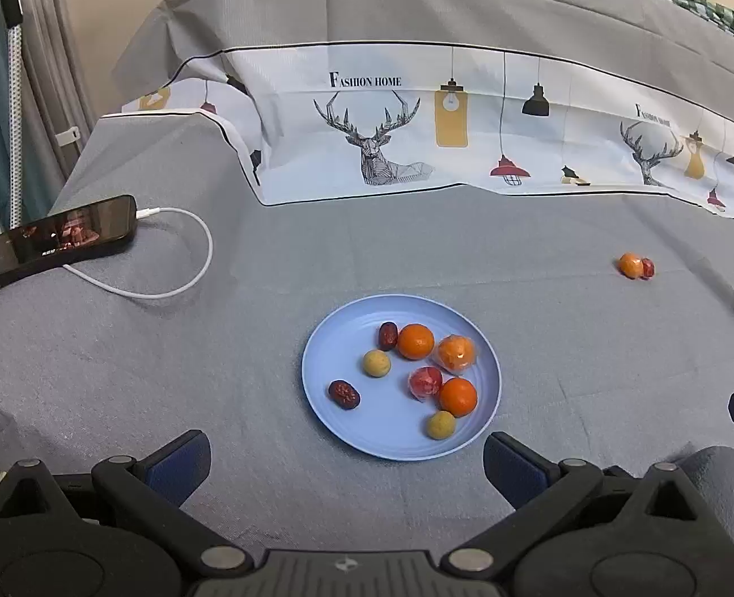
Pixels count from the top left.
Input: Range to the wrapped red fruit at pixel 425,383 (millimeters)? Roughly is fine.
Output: around 387 mm
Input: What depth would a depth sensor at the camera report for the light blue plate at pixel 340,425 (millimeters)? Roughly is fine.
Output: around 369 mm
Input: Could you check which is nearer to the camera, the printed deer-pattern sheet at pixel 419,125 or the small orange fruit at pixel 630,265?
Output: the small orange fruit
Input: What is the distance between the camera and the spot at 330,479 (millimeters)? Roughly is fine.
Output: around 336 mm
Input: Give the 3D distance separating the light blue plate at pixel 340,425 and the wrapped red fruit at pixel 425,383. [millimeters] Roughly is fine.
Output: around 88 mm
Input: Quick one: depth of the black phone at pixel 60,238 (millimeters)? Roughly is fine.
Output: around 295 mm
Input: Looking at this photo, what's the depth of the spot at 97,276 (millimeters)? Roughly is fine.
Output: around 293 mm
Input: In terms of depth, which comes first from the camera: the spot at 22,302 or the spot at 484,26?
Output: the spot at 22,302
